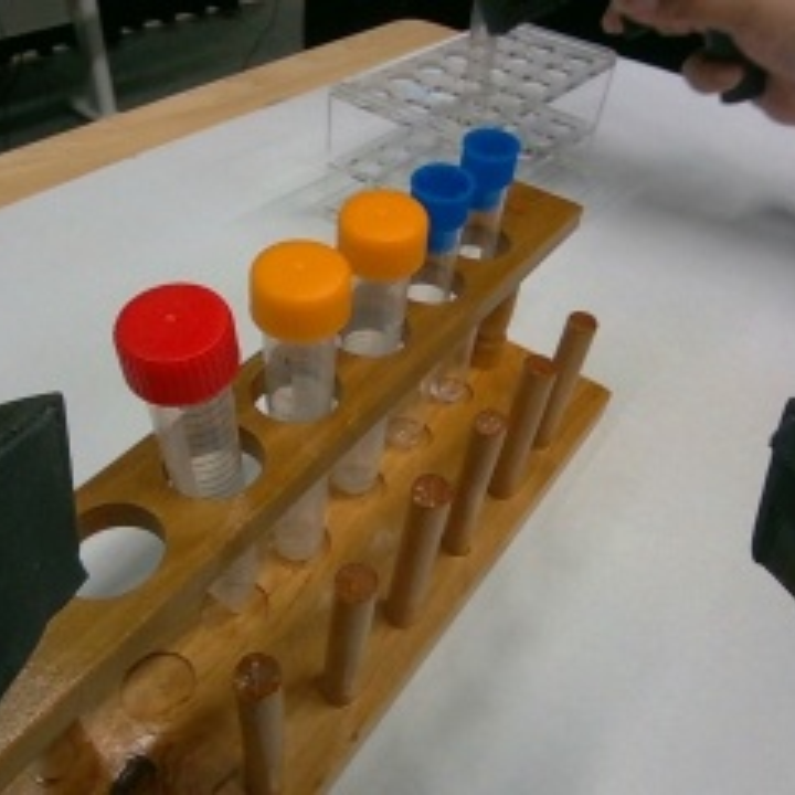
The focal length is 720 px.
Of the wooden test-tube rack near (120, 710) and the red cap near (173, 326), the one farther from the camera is the wooden test-tube rack.
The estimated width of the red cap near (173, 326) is 2 cm.
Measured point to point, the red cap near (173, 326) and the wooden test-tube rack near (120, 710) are 12 cm apart.
